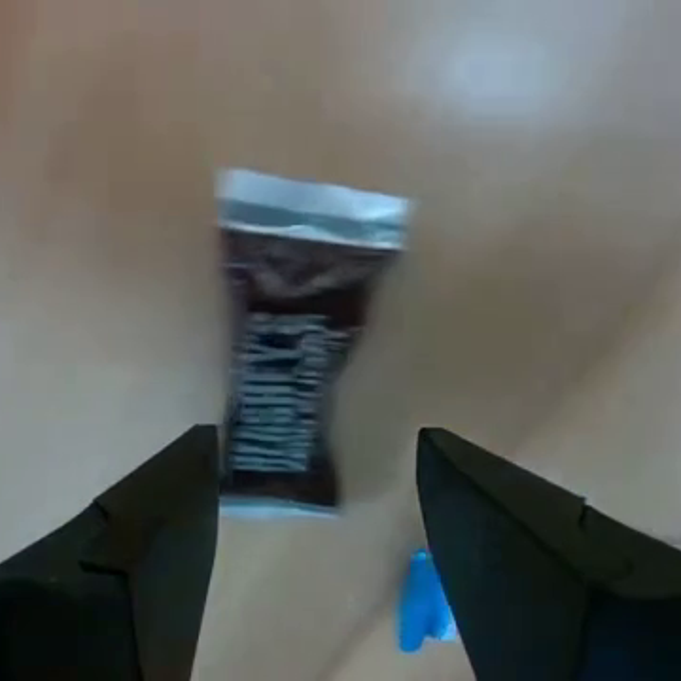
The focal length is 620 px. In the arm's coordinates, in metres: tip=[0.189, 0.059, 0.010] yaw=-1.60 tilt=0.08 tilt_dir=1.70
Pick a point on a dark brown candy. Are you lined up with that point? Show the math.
Dark brown candy: pixel (294, 360)
Where the gripper would land: (321, 432)
Error right in the image ~ -0.004 m
Error up in the image ~ 0.016 m
Image right, in the arm's axes = (cos(yaw), sin(yaw)) = (cos(-1.60), sin(-1.60)) = (-0.029, -1.000)
Image up, in the arm's axes = (-sin(yaw), cos(yaw)) = (1.000, -0.029)
Move = error right * image right + error up * image up = -0.004 * (-0.029, -1.000) + 0.016 * (1.000, -0.029) = (0.016, 0.004) m
Target = tip + move = (0.189, 0.059) + (0.016, 0.004) = (0.205, 0.063) m
Distance to move = sqrt(0.016**2 + 0.004**2) = 0.016 m
Lined up (within 0.02 m)? 0.016 < 0.02, so yes
